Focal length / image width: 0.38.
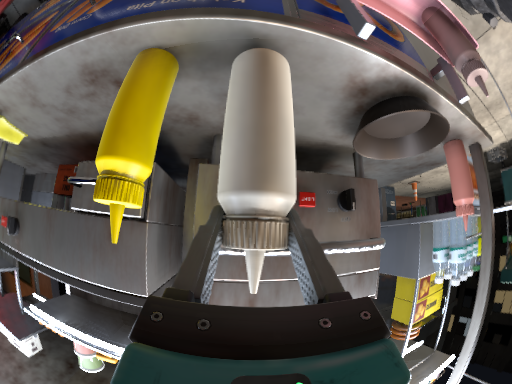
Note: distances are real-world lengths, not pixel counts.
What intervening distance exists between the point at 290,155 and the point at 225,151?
1.78 inches

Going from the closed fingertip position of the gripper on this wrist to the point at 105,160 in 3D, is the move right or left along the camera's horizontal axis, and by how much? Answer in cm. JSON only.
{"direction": "left", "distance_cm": 12.1}

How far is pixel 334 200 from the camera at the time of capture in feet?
1.16

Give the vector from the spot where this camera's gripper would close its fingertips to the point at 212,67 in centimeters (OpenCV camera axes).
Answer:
(-5.1, -16.9, 3.1)

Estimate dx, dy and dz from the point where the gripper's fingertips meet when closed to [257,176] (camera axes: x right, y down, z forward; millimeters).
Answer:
(2, -30, -49)

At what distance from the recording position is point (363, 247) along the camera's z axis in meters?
0.29

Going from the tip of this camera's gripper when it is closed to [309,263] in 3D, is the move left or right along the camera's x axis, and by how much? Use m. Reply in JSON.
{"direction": "right", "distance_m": 0.029}

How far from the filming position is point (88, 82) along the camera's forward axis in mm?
177

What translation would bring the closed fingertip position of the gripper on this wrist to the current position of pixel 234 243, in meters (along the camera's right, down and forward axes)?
(-0.012, 0.012, -0.049)

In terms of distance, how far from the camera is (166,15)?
0.396 feet

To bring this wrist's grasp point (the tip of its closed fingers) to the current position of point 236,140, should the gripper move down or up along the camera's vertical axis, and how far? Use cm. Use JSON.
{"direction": "up", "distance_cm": 5.5}

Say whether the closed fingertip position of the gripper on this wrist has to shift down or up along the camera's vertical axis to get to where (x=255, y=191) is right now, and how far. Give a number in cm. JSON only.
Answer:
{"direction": "up", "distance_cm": 2.0}

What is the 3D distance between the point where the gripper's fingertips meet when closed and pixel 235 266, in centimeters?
17.6

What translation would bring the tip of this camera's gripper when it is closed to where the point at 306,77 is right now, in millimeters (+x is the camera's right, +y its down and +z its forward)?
(64, -163, 43)

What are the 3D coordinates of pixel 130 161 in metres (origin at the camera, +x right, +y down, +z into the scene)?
(-0.101, -0.025, 0.134)

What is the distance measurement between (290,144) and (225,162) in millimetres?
47

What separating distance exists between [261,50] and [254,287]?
194mm

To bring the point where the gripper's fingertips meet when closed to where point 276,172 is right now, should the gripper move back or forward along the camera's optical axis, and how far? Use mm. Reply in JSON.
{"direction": "back", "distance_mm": 46}

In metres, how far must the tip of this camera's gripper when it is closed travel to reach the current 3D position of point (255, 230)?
0.05

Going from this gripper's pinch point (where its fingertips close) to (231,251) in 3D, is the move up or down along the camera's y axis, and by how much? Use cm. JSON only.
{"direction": "down", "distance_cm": 6.3}
